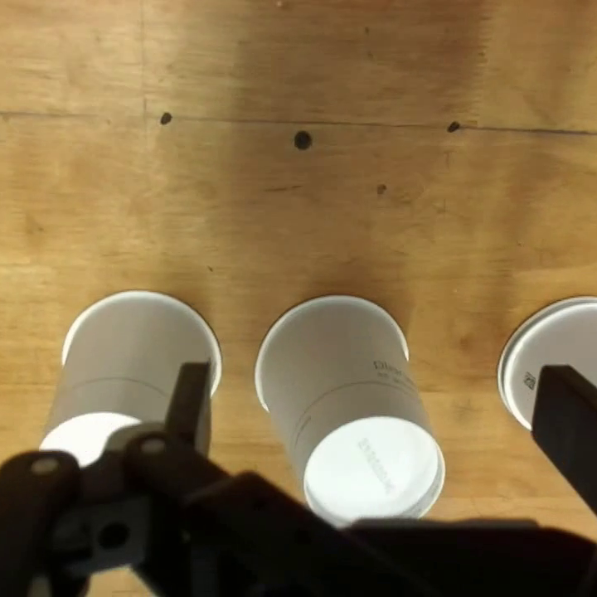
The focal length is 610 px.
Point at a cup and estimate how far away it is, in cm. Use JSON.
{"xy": [337, 388], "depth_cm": 26.8}
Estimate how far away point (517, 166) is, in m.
0.320
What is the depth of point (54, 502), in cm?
9.7
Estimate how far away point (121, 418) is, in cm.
24.7
